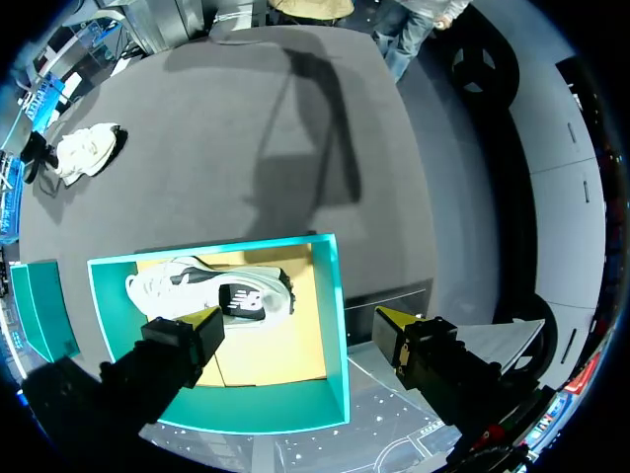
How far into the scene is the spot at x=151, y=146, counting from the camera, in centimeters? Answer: 31.4 centimeters
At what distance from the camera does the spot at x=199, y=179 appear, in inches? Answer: 13.2 inches
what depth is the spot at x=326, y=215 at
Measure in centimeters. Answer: 37.2 centimeters
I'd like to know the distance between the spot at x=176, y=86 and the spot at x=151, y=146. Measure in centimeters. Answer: 17.2 centimeters
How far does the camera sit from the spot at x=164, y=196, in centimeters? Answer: 32.1 centimeters
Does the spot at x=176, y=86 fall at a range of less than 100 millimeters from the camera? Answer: No
